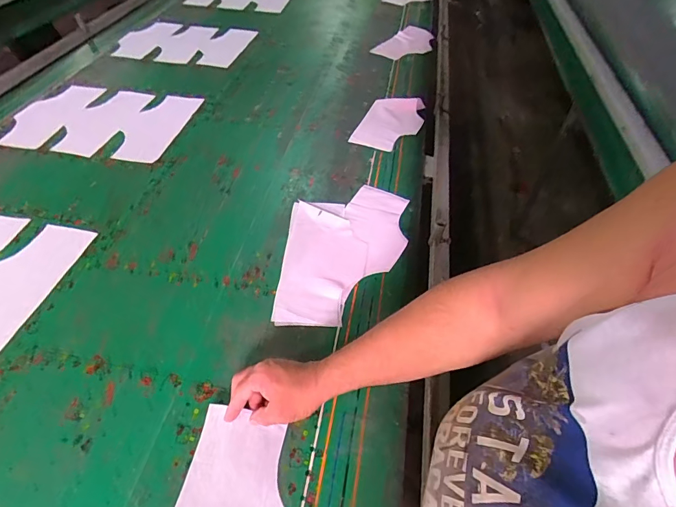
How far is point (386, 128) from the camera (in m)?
1.030
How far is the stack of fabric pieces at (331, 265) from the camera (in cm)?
76.7
